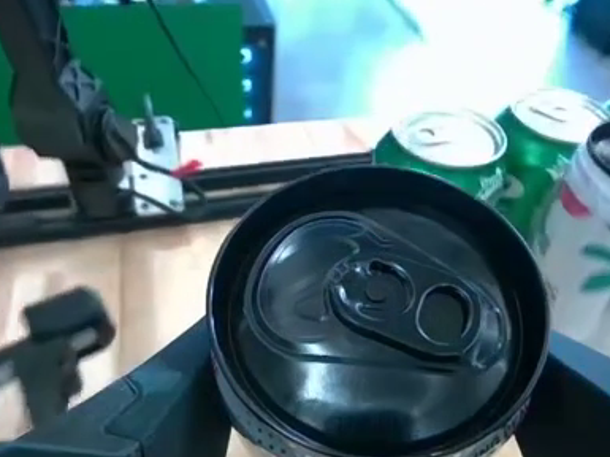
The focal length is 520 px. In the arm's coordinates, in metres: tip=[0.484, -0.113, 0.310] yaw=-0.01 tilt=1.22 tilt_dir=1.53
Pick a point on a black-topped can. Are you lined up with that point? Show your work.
Black-topped can: at (377, 307)
Where the gripper would land, going straight down: (381, 346)
Gap right in the image ~ -0.005 m
Gap up in the image ~ -0.013 m (measured in the arm's xy plane; from this camera angle, the point appears above the landing spot)
Image right, in the arm's axes = (cos(yaw), sin(yaw)) = (cos(-0.01), sin(-0.01)) = (1.000, -0.010)
Image up, in the arm's axes = (-sin(yaw), cos(yaw)) = (0.010, 1.000)
Move = gap right * image right + gap up * image up = -0.005 * (1.000, -0.010) + (-0.013) * (0.010, 1.000) = (-0.005, -0.013) m
Target = tip + move = (0.484, -0.113) + (-0.005, -0.013) = (0.479, -0.126) m
Length of the move = sqrt((-0.005)**2 + (-0.013)**2) = 0.014 m
Lined up (within 0.02 m)? 0.014 < 0.02, so yes
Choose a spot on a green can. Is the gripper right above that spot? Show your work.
Green can: at (446, 143)
Where the gripper would land, going straight down: (381, 346)
Gap right in the image ~ 0.044 m
Gap up in the image ~ 0.142 m
Image right, in the arm's axes = (cos(yaw), sin(yaw)) = (cos(-0.01), sin(-0.01)) = (1.000, -0.010)
Image up, in the arm's axes = (-sin(yaw), cos(yaw)) = (0.010, 1.000)
Move = gap right * image right + gap up * image up = 0.044 * (1.000, -0.010) + 0.142 * (0.010, 1.000) = (0.045, 0.142) m
Target = tip + move = (0.484, -0.113) + (0.045, 0.142) = (0.529, 0.029) m
Length of the move = sqrt(0.045**2 + 0.142**2) = 0.149 m
Lined up (within 0.02 m)? 0.149 >= 0.02, so no
